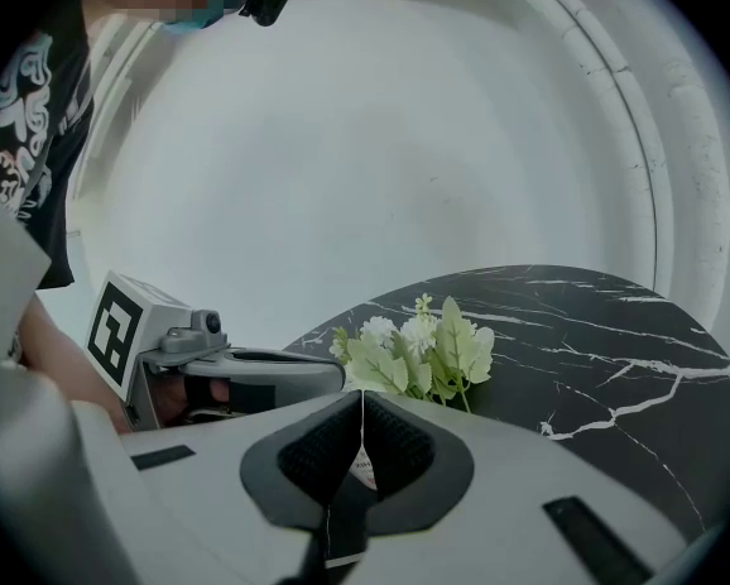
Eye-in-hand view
**Question:** How far does the spot at pixel 428,147 lie from the point of view of this shot?
**Answer:** 47.3 cm, roughly.

**Question:** camera to the spot at pixel 412,370 distance pls
**Answer:** 16.8 cm, roughly.

**Question:** From the camera's point of view, is the spot at pixel 193,217 more than 140 cm away?
**Answer:** no

**Question:** What's the depth of the spot at pixel 361,301 in this frame?
**Answer:** 65.1 cm.

**Question:** Does the spot at pixel 404,283 fall at a range of less than 40 cm from the camera?
**Answer:** no

**Question:** Check whether the distance from the camera to the spot at pixel 414,174 exceeds 80 cm.
**Answer:** no

**Question:** How far back from the lens is the spot at pixel 275,331?
**Answer:** About 76.4 cm from the camera.

